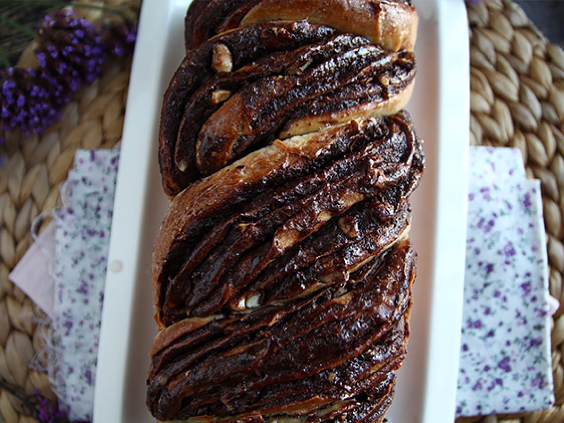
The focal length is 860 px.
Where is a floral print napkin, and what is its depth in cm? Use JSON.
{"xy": [504, 291], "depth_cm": 44.3}
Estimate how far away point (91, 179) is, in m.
0.443
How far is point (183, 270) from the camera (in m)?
0.353
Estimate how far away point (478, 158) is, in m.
0.450
